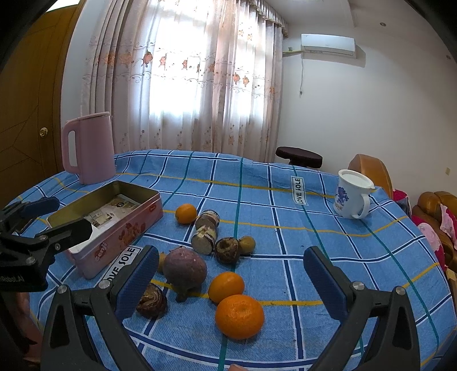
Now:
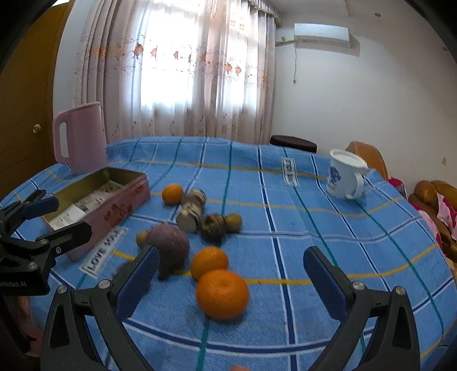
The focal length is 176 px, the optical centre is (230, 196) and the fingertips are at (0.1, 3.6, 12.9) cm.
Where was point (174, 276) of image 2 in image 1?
[192, 298]
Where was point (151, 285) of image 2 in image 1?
[169, 306]
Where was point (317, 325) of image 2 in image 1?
[323, 342]
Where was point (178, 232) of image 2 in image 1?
[197, 258]
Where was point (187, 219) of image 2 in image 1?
[202, 242]
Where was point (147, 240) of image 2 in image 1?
[165, 264]
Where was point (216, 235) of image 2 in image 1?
[231, 259]
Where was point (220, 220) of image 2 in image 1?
[235, 243]
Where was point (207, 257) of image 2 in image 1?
[224, 282]
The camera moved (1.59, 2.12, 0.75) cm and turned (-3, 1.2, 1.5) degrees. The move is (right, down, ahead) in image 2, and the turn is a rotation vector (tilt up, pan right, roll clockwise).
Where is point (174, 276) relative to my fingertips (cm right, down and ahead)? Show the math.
Same point in image 1: (192, 298)
Lens distortion: significant, but it mostly cancels in the depth
Without the rotation = (192, 298) rotated by (3, -1.2, -1.5) degrees = (192, 287)
Parallax in x = 192 − 174 = 18 px
Pixels from centre = 192 − 230 = -38 px
Depth = (focal length × move right − pixels from centre × move ahead) ÷ parallax = (176 × 1.59 − (-38) × 0.75) ÷ 18 = (279.84 − (-28.5)) ÷ 18 = 308.34 ÷ 18 = 17.1 cm
Right of the camera ≈ -6.1 cm
Down from the camera ≈ 8.7 cm
From the fingertips = (right, down, depth) − fingertips = (-6.1, 8.7, 17.1) − (0.1, 3.6, 12.9) = (-6.2, 5.1, 4.2) cm
Would closing now pinch that exact spot? no
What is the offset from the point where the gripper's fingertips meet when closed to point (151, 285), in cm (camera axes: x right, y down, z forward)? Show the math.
Same point in image 1: (169, 306)
Lens distortion: too large to triangulate
Depth ≈ 15.4 cm
Right of the camera ≈ -8.3 cm
Down from the camera ≈ 9.4 cm
From the fingertips = (right, down, depth) − fingertips = (-8.3, 9.4, 15.4) − (0.1, 3.6, 12.9) = (-8.4, 5.8, 2.5) cm
Would closing now pinch that exact spot? no
